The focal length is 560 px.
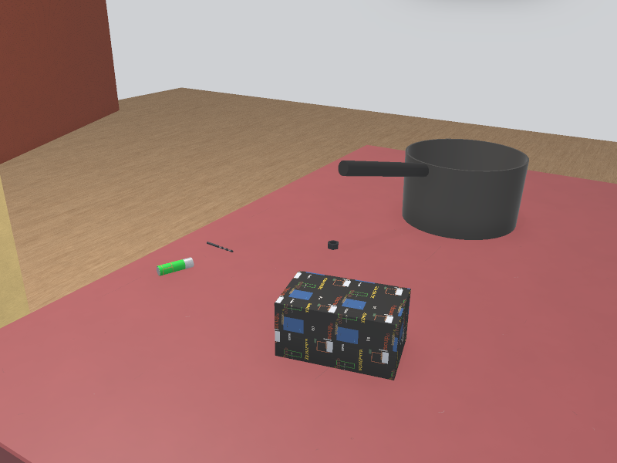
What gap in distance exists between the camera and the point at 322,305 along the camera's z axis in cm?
58.2

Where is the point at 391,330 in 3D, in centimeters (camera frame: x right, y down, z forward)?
(8.2, 9.7, 55.4)

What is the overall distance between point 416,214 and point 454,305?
0.816 feet

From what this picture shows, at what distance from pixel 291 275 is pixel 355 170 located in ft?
0.569

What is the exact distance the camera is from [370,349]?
57.0 cm

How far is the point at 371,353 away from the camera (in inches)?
22.50

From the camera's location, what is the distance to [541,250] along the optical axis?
2.845ft

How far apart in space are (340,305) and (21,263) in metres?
2.314

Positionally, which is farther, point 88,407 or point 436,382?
point 436,382

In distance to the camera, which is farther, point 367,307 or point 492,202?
point 492,202

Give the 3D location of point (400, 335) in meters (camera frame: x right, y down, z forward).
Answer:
(0.094, 0.106, 0.577)

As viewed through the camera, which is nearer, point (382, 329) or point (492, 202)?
point (382, 329)

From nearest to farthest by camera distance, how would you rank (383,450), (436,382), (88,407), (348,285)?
1. (383,450)
2. (88,407)
3. (436,382)
4. (348,285)

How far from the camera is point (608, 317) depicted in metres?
0.692

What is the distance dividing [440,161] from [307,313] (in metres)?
0.570

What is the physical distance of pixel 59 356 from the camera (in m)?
0.608

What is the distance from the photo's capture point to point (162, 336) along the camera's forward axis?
64.5cm

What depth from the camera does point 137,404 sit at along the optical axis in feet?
1.769

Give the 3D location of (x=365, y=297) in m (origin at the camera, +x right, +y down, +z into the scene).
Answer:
(0.060, 0.070, 0.597)

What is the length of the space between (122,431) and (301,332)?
0.195m

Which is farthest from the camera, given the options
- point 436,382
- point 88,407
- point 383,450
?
point 436,382

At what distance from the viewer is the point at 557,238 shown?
90.8 centimetres

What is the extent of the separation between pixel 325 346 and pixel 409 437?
0.127 metres
